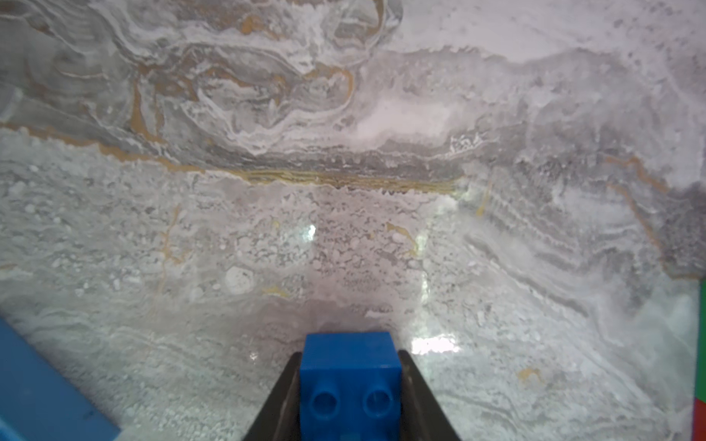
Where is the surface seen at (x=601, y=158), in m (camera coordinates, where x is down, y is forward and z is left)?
(-0.022, 0.098, -0.094)

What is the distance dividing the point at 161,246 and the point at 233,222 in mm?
27

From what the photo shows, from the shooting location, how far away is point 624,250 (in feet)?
0.334

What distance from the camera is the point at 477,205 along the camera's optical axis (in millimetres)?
97

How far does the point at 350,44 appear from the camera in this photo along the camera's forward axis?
89mm

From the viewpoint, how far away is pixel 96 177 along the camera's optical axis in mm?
90

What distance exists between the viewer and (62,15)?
8.4cm

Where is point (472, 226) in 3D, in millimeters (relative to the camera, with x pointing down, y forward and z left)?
(2, 98, -45)

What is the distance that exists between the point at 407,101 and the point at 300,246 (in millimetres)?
63

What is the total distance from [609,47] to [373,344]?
0.132 metres

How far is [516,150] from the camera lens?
96 mm

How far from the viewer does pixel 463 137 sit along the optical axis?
9.5 centimetres

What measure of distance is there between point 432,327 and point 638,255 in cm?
8.6

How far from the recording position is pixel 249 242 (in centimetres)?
9.5

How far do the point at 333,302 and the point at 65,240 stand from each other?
0.325 ft

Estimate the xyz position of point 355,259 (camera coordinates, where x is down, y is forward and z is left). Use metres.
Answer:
(0.014, 0.097, -0.001)

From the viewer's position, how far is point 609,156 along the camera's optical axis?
0.321ft

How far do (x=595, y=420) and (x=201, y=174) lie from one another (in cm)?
18.3
